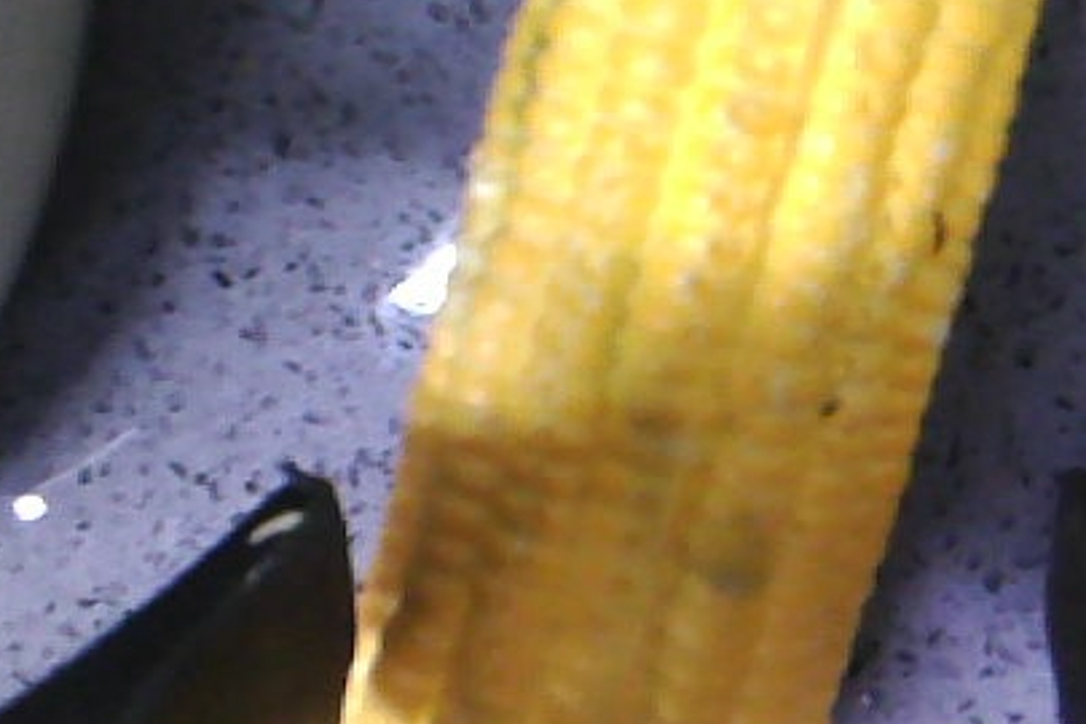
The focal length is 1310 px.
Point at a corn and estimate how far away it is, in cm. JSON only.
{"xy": [757, 92], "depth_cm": 10.4}
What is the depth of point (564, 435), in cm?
10.8
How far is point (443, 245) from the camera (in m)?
0.159
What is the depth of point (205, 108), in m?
0.165
